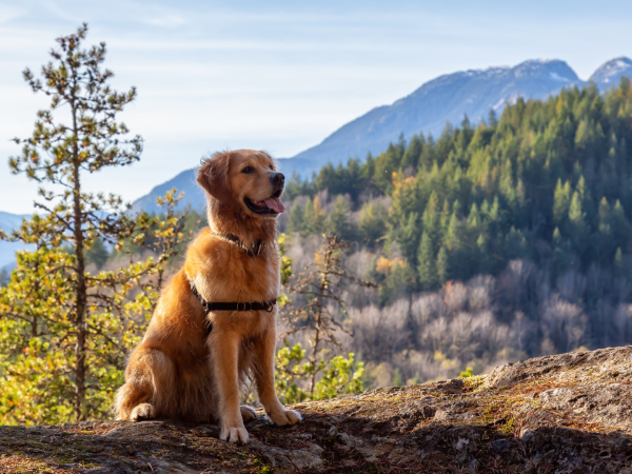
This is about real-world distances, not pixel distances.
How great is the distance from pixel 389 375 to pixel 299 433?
254 ft

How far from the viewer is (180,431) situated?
13.2ft

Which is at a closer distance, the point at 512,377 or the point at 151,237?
the point at 512,377

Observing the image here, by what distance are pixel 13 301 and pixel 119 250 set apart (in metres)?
2.52

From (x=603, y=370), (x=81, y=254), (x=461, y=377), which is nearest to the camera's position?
(x=603, y=370)

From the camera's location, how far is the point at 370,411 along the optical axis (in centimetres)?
436

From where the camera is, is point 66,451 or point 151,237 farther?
point 151,237

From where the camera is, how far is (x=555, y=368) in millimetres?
4620

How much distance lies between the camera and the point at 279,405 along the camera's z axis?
444 cm

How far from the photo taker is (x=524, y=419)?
3.69 metres

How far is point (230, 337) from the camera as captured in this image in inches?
164

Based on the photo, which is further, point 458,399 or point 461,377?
point 461,377

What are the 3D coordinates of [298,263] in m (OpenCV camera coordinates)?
(-2.05, 3.13, 68.16)

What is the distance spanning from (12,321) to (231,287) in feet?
29.8

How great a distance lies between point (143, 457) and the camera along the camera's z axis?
343 centimetres

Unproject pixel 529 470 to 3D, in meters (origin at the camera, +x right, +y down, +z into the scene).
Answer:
(1.21, 1.33, 3.36)

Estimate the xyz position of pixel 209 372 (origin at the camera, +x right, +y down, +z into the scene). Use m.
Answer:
(-0.81, 1.03, 4.42)

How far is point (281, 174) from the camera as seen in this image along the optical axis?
14.0ft

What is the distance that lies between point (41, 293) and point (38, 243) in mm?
1291

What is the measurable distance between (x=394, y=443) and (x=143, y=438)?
1.63 meters

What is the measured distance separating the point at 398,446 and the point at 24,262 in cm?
931

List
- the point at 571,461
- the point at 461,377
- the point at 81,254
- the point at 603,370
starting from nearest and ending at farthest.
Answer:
the point at 571,461 < the point at 603,370 < the point at 461,377 < the point at 81,254

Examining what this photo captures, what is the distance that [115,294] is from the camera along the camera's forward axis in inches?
433
